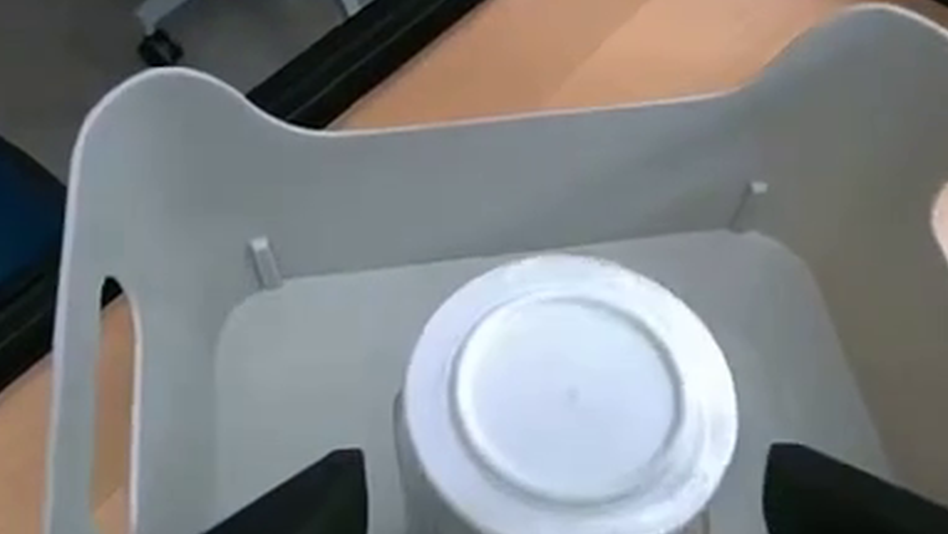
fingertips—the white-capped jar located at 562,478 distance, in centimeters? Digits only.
1.0
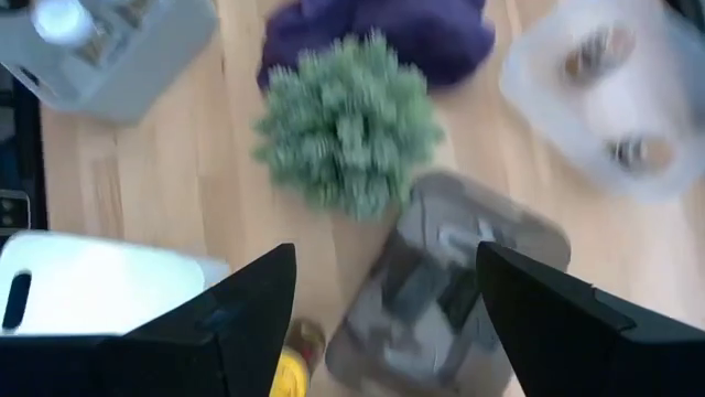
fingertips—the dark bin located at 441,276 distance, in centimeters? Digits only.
19.8
